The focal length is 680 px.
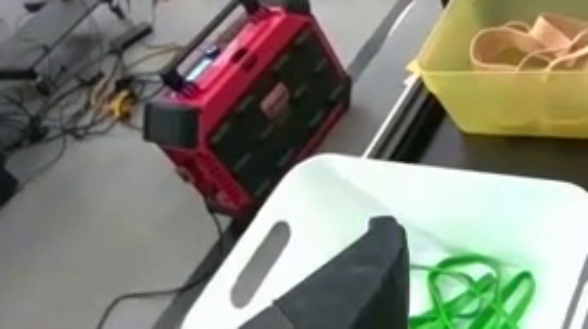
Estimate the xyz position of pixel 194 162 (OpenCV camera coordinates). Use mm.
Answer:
(-231, -8, 1749)

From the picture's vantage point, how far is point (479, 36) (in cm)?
50.8

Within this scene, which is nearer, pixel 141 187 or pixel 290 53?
pixel 290 53

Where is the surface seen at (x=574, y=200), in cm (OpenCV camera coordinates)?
(13.2, 1.8, 30.5)

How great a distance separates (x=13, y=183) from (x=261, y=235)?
242.3cm

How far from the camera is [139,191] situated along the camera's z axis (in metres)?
2.281

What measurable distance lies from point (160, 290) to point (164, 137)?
16.94 inches

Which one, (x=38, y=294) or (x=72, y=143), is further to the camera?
(x=72, y=143)

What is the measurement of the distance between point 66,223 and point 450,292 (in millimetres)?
2120

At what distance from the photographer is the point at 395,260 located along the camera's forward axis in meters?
0.088

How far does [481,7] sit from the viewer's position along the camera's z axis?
0.521 meters

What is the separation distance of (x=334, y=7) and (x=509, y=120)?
7.105 ft

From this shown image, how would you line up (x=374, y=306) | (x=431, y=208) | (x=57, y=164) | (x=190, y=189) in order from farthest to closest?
1. (x=57, y=164)
2. (x=190, y=189)
3. (x=431, y=208)
4. (x=374, y=306)

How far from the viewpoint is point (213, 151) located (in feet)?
5.637

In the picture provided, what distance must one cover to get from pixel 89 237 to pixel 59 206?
271 mm

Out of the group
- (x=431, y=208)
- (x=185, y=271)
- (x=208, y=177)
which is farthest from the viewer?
(x=185, y=271)

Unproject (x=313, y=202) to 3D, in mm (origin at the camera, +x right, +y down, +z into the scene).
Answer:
(14, 23, 427)

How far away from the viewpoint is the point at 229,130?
174.3 centimetres

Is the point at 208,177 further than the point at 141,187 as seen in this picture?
No

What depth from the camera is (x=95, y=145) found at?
8.616 feet

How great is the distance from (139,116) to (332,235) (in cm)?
226.7

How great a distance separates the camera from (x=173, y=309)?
183.3 centimetres

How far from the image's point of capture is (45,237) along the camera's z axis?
2356 millimetres
